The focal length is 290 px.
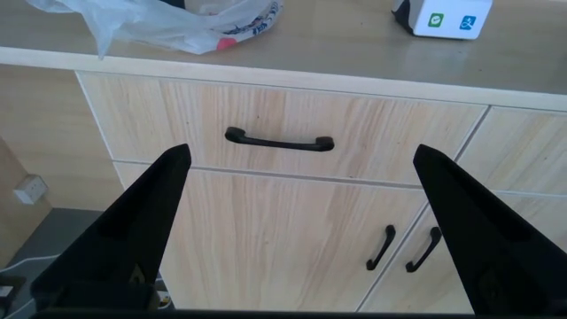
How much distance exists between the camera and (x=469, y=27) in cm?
37.0

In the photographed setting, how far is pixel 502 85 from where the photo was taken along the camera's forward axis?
0.296m

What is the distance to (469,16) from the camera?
363 mm

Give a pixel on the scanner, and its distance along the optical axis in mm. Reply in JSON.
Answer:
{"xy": [443, 16], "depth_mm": 365}

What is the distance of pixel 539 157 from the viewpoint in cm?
33.9

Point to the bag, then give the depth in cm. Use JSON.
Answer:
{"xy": [177, 21], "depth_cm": 25.2}

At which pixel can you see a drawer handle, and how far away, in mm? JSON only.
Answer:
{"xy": [278, 141], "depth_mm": 347}

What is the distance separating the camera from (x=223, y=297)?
0.657 m

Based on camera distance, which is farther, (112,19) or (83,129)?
(83,129)

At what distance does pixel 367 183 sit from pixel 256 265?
0.280 m

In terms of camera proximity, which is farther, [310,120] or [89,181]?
[89,181]

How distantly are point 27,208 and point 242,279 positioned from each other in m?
1.015

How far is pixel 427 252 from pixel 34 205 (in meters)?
1.367

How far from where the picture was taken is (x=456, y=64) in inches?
12.69

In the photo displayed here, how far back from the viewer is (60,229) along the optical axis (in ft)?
3.827

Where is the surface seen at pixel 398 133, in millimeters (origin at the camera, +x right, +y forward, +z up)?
(131, 330, 37)

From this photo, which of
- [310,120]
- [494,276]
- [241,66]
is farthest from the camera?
[310,120]

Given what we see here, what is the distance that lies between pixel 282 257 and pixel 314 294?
159mm

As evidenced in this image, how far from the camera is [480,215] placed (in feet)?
0.288

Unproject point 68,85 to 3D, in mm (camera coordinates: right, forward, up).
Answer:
(-607, 818, 228)
